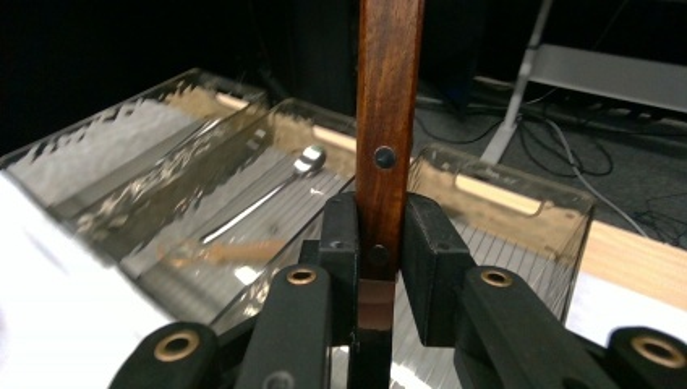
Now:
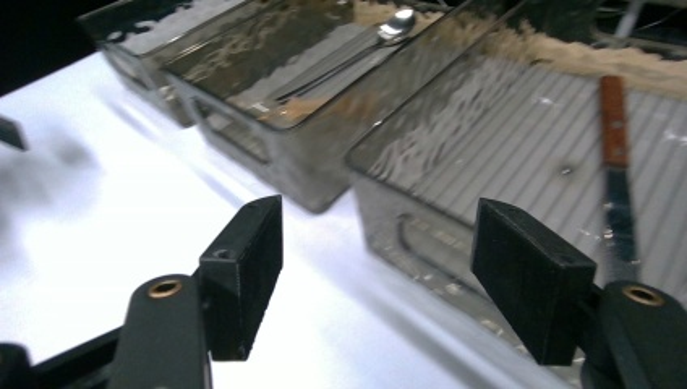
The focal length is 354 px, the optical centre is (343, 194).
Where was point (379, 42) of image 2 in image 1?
[295, 174]
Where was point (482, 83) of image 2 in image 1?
hidden
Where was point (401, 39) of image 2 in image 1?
[312, 174]
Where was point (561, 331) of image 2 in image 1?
on the gripper
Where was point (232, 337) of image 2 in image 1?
on the gripper
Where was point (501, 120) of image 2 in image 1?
hidden
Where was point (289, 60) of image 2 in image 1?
[214, 190]
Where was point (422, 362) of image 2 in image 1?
out of view
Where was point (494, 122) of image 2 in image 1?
hidden
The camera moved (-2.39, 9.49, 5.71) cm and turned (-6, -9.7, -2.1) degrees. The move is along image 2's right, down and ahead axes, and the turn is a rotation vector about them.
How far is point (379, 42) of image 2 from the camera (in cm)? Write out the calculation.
Same point in image 1: (295, 174)
Lens distortion: small
With the camera's turn undone = (295, 174) rotated by (6, 9.7, 2.1) degrees = (357, 136)
Parallax in y = 136 − 42 = 94 px
Pixels from centre = 136 − 194 = -58 px
Depth = (focal length × move down − pixels from centre × move ahead) / parallax = (354 × 9.49 − (-58) × 5.71) / 94 = (3359.46 − (-331.18)) / 94 = 3690.64 / 94 = 39.3 cm
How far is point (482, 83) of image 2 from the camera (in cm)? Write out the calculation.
Same point in image 1: hidden, so can't triangulate
Depth ≈ 25.6 cm
